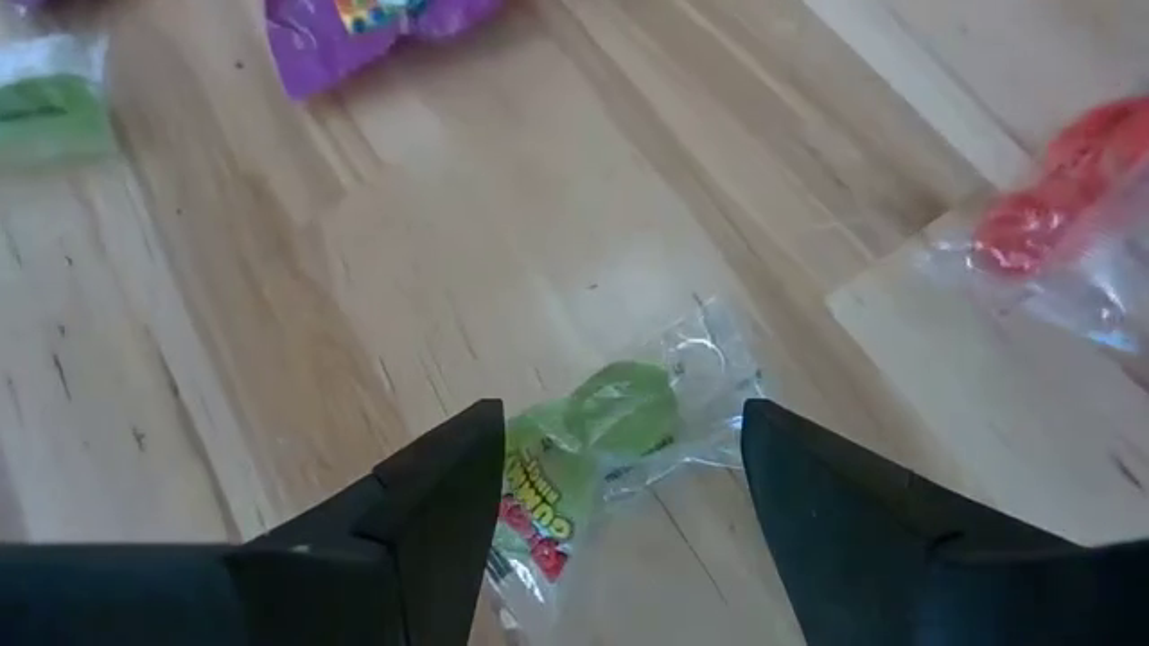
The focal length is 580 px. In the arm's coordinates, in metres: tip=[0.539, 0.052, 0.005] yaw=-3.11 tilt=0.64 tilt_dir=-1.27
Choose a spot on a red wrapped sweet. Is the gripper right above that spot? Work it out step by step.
Red wrapped sweet: pixel (1061, 189)
Going straight down, the gripper lands at: (638, 433)
Error right in the image ~ 0.088 m
Error up in the image ~ 0.047 m
Image right, in the arm's axes = (cos(yaw), sin(yaw)) = (cos(-3.11), sin(-3.11)) = (-1.000, -0.032)
Image up, in the arm's axes = (-sin(yaw), cos(yaw)) = (0.032, -1.000)
Move = error right * image right + error up * image up = 0.088 * (-1.000, -0.032) + 0.047 * (0.032, -1.000) = (-0.086, -0.050) m
New position = tip + move = (0.539, 0.052) + (-0.086, -0.050) = (0.453, 0.002) m
Distance to move = sqrt((-0.086)**2 + (-0.050)**2) = 0.099 m
Lined up (within 0.02 m)? 0.099 >= 0.02, so no
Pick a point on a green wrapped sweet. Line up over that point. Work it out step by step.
Green wrapped sweet: pixel (602, 431)
Going straight down, the gripper lands at: (638, 433)
Error right in the image ~ -0.007 m
Error up in the image ~ 0.000 m
Image right, in the arm's axes = (cos(yaw), sin(yaw)) = (cos(-3.11), sin(-3.11)) = (-1.000, -0.032)
Image up, in the arm's axes = (-sin(yaw), cos(yaw)) = (0.032, -1.000)
Move = error right * image right + error up * image up = -0.007 * (-1.000, -0.032) + 0.000 * (0.032, -1.000) = (0.007, 0.000) m
New position = tip + move = (0.539, 0.052) + (0.007, 0.000) = (0.546, 0.052) m
Distance to move = sqrt(0.007**2 + 0.000**2) = 0.007 m
Lined up before moving (within 0.02 m)? 0.007 < 0.02, so yes
